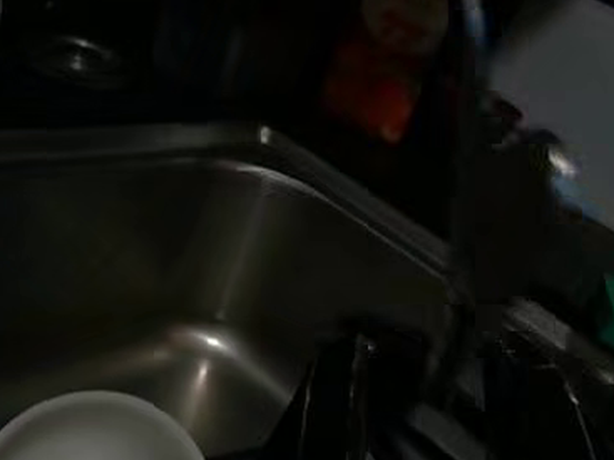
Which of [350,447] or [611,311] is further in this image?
[611,311]

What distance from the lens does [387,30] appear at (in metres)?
0.60

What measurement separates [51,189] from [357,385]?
403 mm

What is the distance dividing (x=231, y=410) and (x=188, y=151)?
0.21 metres

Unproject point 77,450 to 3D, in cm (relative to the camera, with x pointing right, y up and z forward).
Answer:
(-14.2, -13.8, 42.7)

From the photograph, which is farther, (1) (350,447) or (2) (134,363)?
(2) (134,363)

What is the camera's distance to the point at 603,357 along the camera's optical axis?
0.47 m

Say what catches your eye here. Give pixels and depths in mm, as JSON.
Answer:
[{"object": "white bowl", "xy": [84, 452], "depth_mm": 429}]

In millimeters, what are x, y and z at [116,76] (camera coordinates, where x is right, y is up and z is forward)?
(-138, 112, 520)

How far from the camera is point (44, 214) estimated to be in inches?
17.93

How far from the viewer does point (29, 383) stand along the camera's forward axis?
19.30 inches

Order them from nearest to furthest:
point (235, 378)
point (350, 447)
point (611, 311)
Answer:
point (350, 447), point (611, 311), point (235, 378)

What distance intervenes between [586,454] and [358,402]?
28mm

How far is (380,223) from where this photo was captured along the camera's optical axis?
555mm

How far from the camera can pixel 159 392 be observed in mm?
541

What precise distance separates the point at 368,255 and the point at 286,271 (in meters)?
0.07

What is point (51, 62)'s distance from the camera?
48.9 cm

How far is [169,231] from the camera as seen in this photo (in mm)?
545
